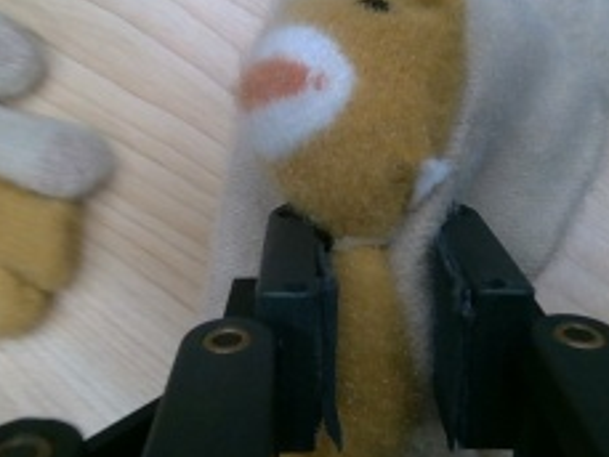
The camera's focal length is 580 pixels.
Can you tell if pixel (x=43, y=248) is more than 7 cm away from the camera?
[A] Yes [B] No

A

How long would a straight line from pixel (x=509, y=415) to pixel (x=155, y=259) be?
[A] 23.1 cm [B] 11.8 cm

B

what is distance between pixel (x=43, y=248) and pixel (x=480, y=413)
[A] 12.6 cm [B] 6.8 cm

A

